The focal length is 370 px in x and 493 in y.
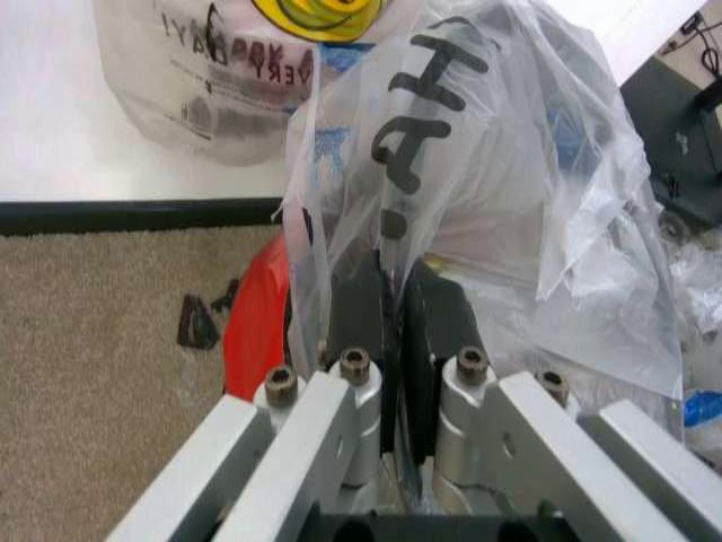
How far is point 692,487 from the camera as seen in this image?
6.0cm

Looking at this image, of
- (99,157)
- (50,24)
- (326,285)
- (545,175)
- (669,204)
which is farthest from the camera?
(669,204)

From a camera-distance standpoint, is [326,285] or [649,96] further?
[649,96]

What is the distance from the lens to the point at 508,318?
16.1cm

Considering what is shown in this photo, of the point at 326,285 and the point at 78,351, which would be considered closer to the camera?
the point at 326,285

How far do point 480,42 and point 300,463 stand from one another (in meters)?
0.136

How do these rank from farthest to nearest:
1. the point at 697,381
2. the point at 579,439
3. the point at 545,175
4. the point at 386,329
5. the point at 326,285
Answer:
1. the point at 697,381
2. the point at 545,175
3. the point at 326,285
4. the point at 386,329
5. the point at 579,439

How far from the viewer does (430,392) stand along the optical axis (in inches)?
3.64

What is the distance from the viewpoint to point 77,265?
1.568 ft

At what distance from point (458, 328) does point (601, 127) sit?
136mm

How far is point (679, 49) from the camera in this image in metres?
1.508

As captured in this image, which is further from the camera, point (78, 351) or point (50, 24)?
point (78, 351)

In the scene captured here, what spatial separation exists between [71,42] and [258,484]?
373 millimetres

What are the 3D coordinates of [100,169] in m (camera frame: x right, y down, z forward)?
(-0.301, -0.091, 0.422)

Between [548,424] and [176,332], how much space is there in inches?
20.48

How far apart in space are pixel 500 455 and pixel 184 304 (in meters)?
0.515

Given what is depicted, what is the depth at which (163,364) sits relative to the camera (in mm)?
484

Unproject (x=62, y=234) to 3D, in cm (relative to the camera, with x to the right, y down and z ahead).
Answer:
(-39.4, -4.0, 48.0)

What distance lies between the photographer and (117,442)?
443 millimetres

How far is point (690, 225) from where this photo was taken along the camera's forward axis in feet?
3.320

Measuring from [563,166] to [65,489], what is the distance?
0.540 meters

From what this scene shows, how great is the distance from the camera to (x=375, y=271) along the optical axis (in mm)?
120

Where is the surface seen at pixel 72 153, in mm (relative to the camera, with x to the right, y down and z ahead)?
(-310, -98, 392)
